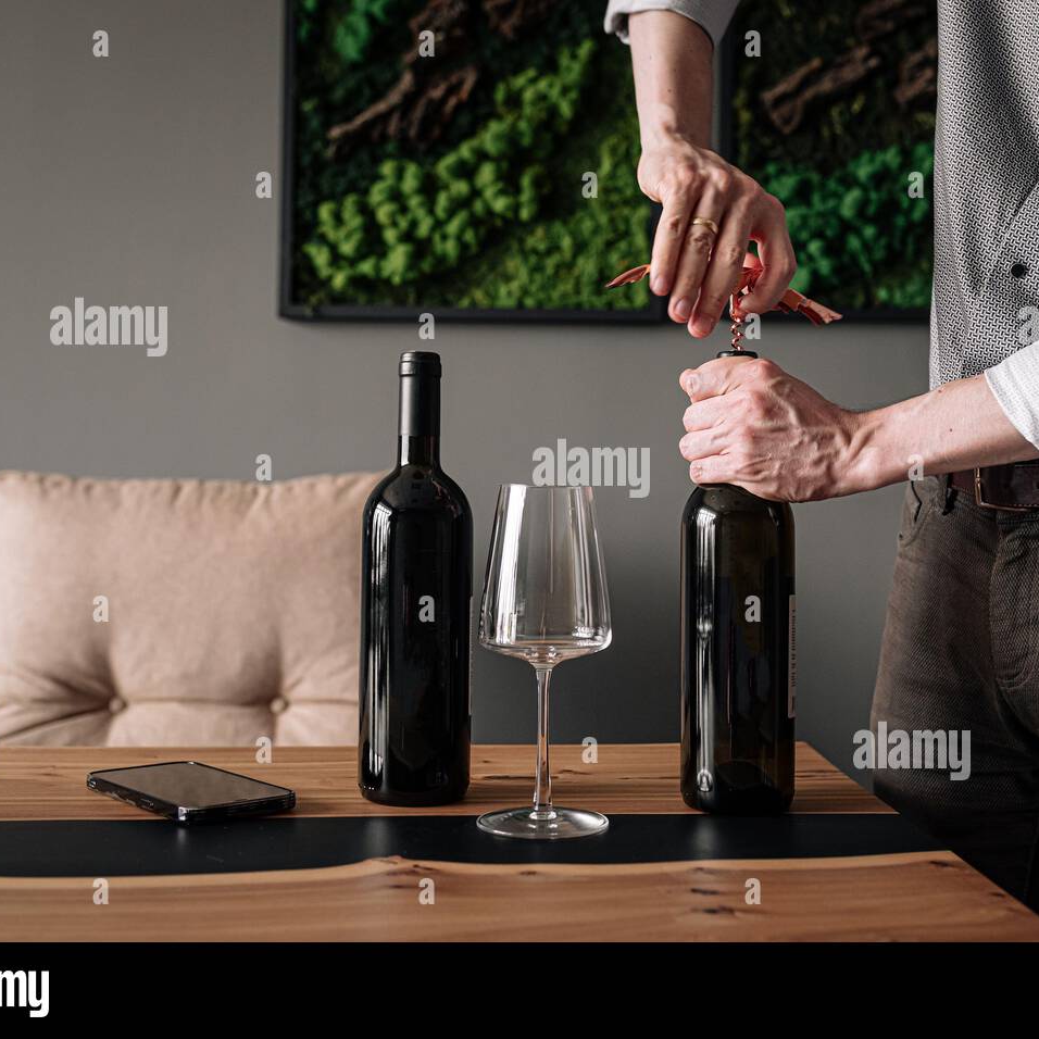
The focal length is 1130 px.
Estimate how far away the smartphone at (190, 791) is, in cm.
85.6
